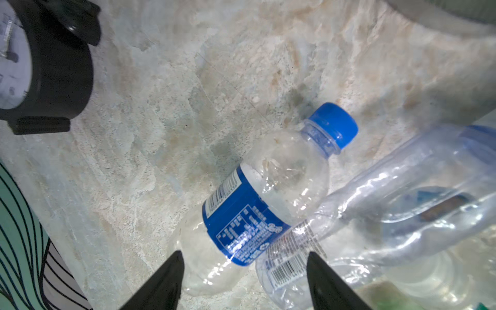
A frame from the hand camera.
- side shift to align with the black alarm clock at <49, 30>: 15.6 cm to the left
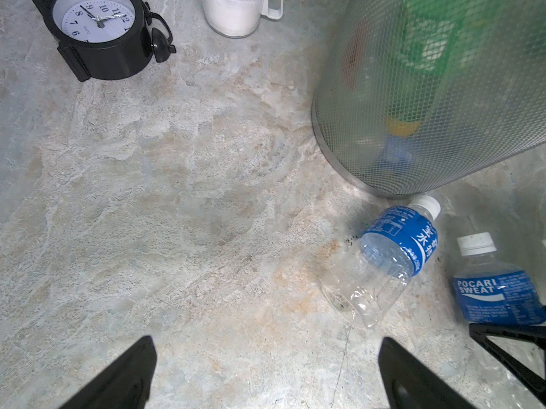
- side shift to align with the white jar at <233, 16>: 4.0 cm to the left
